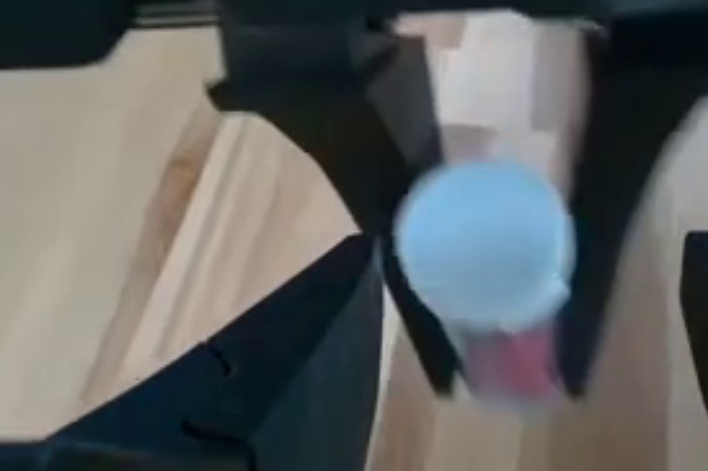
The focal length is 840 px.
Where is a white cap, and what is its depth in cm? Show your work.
Pixel: (481, 229)
Opposite edges: (485, 161), (485, 329)
Span in the image = 329 - 161 = 168 px
Physical span ~ 2.6 cm
Distance from the camera = focal length * physical span / span in the image = 840 * 2.6 / 168 = 13.0 cm
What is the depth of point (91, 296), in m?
0.291
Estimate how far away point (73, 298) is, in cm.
29.0
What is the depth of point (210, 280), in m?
0.292
